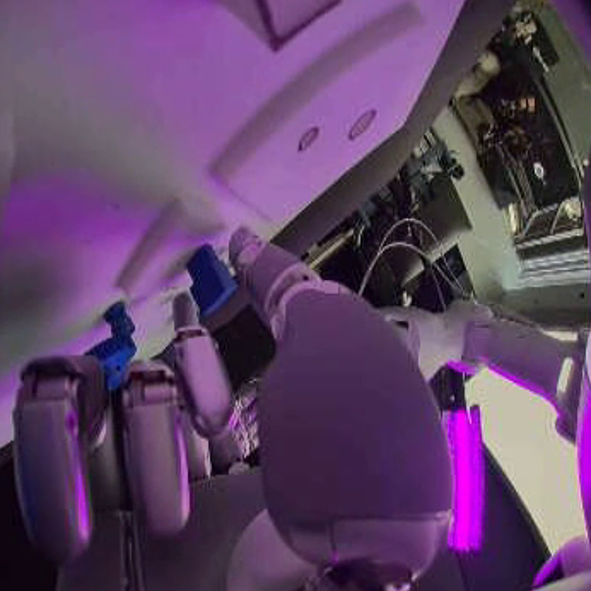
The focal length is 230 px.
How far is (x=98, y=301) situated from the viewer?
86 mm

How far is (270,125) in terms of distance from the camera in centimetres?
8.6

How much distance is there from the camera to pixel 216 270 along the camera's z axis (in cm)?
11.7

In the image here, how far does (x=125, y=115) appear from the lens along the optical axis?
0.042m

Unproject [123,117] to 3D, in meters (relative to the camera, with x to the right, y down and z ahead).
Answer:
(-0.040, -0.038, 0.042)

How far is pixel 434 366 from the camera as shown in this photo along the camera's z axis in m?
0.337

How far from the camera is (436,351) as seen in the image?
0.338 metres

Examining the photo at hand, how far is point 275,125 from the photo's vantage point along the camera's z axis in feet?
0.285

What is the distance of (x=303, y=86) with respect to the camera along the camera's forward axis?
0.080 m

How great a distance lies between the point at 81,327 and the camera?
8.5cm
